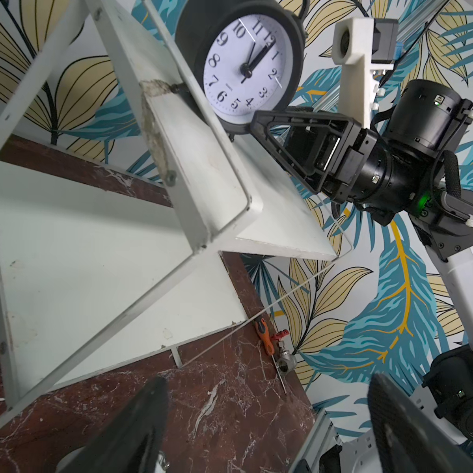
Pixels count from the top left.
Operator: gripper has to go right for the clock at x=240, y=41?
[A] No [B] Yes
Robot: A
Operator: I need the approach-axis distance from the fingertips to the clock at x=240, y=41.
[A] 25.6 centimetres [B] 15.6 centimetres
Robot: B
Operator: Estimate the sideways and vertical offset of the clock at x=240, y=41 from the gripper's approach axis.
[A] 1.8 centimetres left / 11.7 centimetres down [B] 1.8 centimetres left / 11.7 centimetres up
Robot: B
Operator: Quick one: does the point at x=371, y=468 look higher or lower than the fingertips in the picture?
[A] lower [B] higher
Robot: A
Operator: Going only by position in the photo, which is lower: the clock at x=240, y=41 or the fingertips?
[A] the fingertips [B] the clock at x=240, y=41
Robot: A
